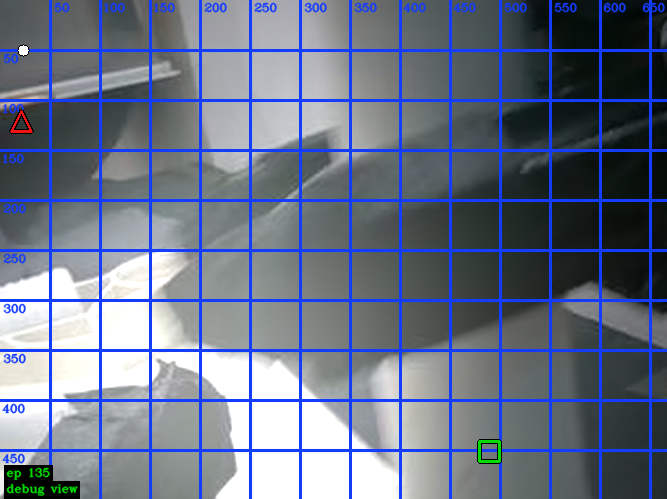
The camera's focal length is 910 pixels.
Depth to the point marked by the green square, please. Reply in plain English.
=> It's about 16.8 centimetres away.
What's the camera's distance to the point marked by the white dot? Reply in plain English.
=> It's 84.9 centimetres away.
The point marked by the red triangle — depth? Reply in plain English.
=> Depth: 83.7 centimetres.
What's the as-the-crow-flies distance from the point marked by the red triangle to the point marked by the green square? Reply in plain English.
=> Close to 74.7 centimetres.
